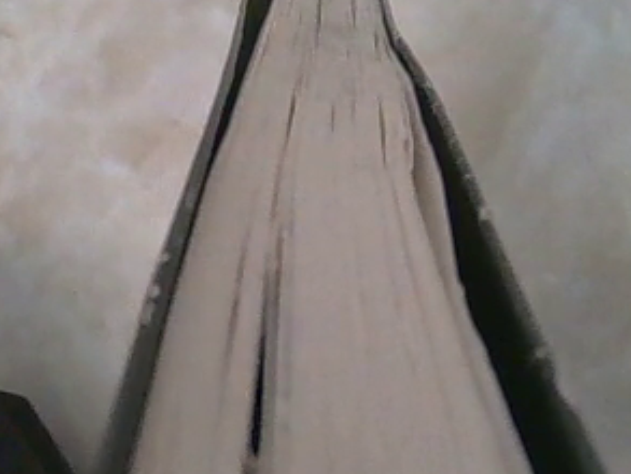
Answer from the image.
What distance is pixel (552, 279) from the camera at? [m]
0.265 metres

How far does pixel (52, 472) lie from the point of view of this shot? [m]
0.291 metres

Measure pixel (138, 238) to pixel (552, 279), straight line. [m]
0.195 metres

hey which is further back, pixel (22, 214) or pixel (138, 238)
Pixel (22, 214)

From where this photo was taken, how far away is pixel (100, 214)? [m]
0.406 metres

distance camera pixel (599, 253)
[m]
0.258 metres

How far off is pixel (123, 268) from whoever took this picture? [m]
0.385 metres

